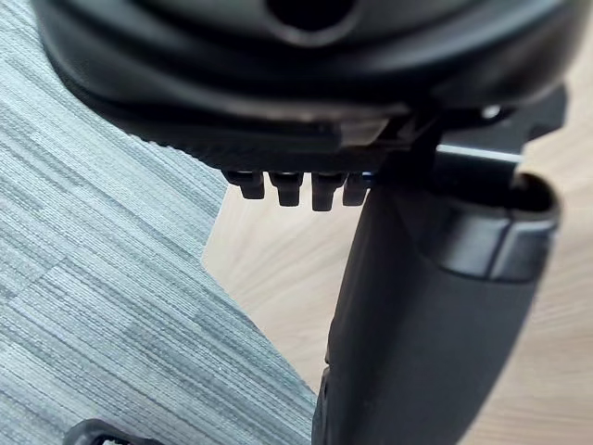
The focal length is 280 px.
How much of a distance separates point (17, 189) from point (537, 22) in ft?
2.21

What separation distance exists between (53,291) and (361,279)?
55.4 cm

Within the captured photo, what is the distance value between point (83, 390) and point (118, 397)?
0.05 metres

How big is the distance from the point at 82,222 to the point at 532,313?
62.5cm

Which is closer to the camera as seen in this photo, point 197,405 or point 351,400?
point 351,400

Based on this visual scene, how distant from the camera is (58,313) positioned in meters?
0.42

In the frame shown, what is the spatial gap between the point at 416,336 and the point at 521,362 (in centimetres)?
20.6

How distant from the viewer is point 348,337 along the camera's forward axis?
6.3 centimetres

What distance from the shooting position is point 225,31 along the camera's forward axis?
0.04m

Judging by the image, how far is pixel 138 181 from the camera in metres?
0.56

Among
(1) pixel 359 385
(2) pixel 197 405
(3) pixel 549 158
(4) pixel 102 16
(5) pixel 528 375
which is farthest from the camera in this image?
(2) pixel 197 405

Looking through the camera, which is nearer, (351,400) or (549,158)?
(351,400)

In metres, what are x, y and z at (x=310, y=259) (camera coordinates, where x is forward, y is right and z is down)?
(0.278, 0.003, 0.024)

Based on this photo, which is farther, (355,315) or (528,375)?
(528,375)

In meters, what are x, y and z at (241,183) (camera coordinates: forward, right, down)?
(0.116, -0.028, -0.022)

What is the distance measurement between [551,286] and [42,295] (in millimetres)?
610

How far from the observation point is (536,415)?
20.7 cm

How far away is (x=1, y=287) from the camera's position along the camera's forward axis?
1.310ft

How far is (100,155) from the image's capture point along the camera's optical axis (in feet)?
1.79

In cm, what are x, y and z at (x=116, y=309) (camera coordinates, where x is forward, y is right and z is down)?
(45.5, -31.6, 12.2)

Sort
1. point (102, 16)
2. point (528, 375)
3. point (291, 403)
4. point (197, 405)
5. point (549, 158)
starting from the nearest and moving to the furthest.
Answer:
point (102, 16) → point (549, 158) → point (528, 375) → point (197, 405) → point (291, 403)

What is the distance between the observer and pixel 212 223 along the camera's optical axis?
59.6 centimetres

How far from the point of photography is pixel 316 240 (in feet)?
0.84
